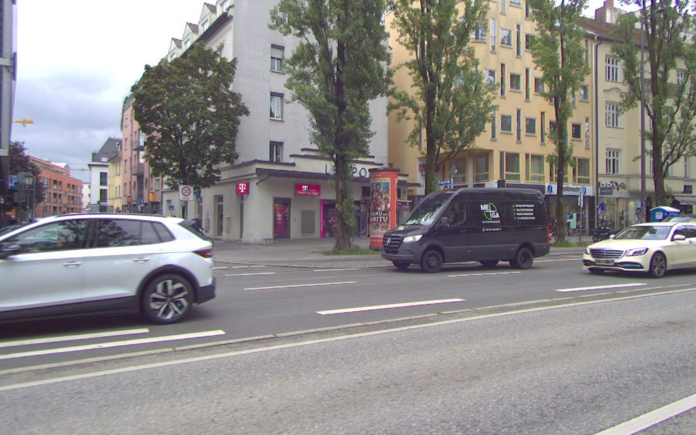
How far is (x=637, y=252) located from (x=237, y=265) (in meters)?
11.8

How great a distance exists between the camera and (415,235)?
47.4 feet

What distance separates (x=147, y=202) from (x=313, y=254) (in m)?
35.5

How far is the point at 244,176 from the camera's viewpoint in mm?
27878

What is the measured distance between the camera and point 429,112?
23.9 meters

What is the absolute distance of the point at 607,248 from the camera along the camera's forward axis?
560 inches

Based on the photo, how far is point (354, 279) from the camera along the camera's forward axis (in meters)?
11.4

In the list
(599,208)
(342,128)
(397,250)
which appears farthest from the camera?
(599,208)

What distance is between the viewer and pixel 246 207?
27.7m

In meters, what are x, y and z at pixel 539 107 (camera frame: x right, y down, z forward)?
(14.60, -8.19, 36.29)

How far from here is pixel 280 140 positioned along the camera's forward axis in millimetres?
32289

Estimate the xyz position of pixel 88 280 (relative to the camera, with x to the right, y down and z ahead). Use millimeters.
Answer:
(-3577, 838, 6099)

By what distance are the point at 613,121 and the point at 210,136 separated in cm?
3409

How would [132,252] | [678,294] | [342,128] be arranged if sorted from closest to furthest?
1. [132,252]
2. [678,294]
3. [342,128]

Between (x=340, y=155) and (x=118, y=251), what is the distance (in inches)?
629

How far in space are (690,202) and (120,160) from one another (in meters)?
65.6

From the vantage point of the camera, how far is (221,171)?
31.0 metres

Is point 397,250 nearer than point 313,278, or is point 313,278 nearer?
point 313,278

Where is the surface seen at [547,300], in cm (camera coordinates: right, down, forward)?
(324, 130, 784)

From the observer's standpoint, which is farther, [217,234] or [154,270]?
[217,234]

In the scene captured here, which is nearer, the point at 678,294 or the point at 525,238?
the point at 678,294

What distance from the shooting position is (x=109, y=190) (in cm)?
6738

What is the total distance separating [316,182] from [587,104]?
947 inches
